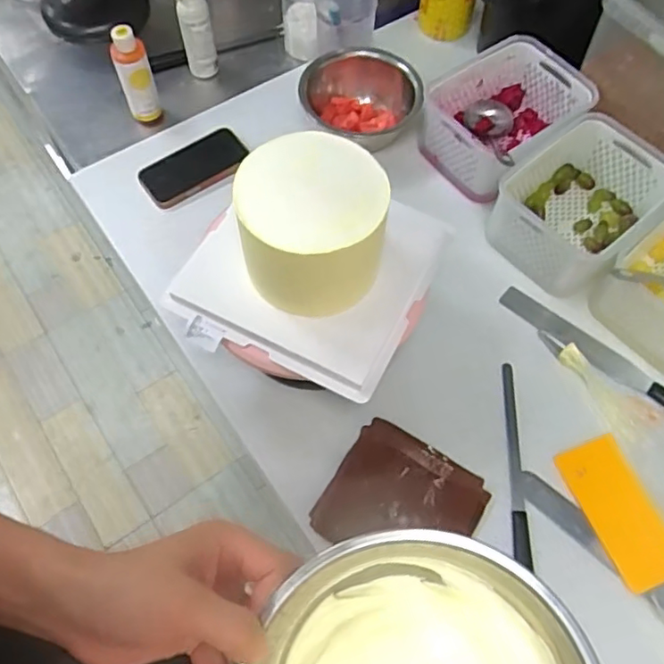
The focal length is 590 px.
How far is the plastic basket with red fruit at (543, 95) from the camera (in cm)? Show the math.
Edges: (435, 169), (557, 55)
Real size ≈ 23.2 cm
Size in the image = sqrt((557 - 435)^2 + (169 - 55)^2) = 167 px
Depth = focal length * real size / size in the image = 590 * 23.2 / 167 = 82.0 cm
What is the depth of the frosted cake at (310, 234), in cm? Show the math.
Edges: (310, 131), (310, 317)
Real size ≈ 17.2 cm
Size in the image = 317 - 131 = 186 px
Depth = focal length * real size / size in the image = 590 * 17.2 / 186 = 54.6 cm
